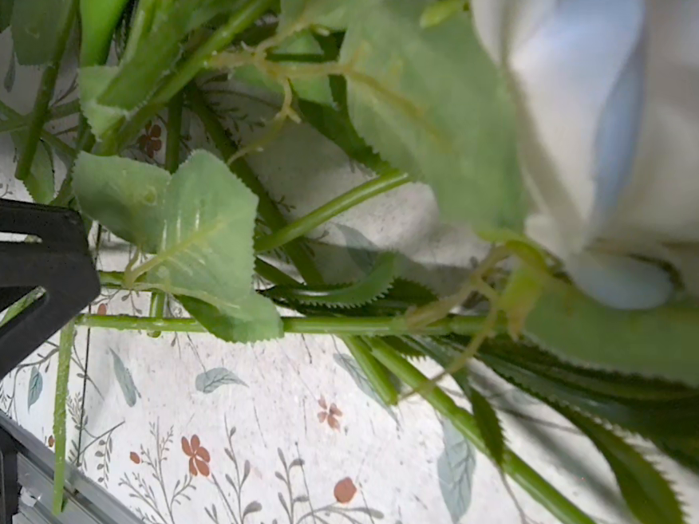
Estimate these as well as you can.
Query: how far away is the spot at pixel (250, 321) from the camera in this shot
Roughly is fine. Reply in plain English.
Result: The spot at pixel (250, 321) is at a depth of 16 cm.
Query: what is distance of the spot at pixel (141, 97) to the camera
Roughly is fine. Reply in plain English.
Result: Seen from the camera, the spot at pixel (141, 97) lies at a depth of 16 cm.
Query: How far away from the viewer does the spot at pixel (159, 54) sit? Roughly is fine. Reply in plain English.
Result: The camera sees the spot at pixel (159, 54) at a depth of 15 cm.
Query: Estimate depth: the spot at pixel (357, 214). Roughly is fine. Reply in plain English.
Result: Relative to the camera, the spot at pixel (357, 214) sits at a depth of 18 cm.
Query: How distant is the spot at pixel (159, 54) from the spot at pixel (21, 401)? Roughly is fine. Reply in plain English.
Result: The estimated distance from the spot at pixel (159, 54) to the spot at pixel (21, 401) is 27 cm.
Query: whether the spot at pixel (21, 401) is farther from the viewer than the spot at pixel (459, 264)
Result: Yes
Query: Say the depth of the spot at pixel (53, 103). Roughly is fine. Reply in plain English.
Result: The spot at pixel (53, 103) has a depth from the camera of 26 cm.
